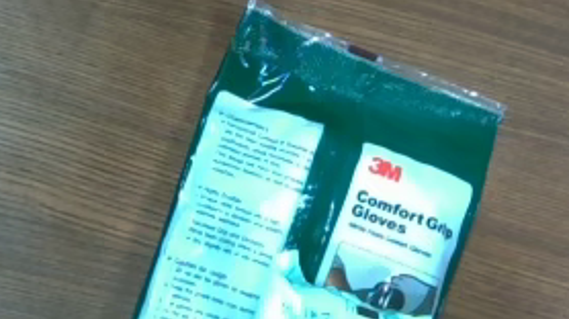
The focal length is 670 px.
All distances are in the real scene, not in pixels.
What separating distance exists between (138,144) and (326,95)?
0.090 m

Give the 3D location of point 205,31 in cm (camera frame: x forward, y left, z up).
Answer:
(31.1, 3.8, 6.1)

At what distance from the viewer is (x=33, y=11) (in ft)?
0.969

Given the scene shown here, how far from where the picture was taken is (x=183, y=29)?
12.17 inches

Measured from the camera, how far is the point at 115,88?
30.1 centimetres

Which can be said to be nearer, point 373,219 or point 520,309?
point 373,219

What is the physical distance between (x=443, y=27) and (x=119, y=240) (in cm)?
18.9

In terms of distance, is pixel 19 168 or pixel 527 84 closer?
pixel 19 168

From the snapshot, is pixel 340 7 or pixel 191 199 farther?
pixel 340 7

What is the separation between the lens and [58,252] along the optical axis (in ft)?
0.962

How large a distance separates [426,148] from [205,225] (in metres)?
0.110

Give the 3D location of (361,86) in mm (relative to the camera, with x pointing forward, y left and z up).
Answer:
(315, -35, 35)

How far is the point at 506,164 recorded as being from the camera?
1.112ft

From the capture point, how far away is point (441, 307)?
0.318 metres

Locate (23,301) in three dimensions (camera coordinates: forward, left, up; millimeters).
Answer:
(289, 115, -62)

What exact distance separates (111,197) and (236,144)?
6.2 cm

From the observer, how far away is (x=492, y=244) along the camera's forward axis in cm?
33.5

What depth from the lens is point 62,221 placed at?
29.4 centimetres

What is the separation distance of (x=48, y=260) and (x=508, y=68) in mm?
242

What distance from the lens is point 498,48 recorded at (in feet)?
1.121

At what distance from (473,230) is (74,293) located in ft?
0.626
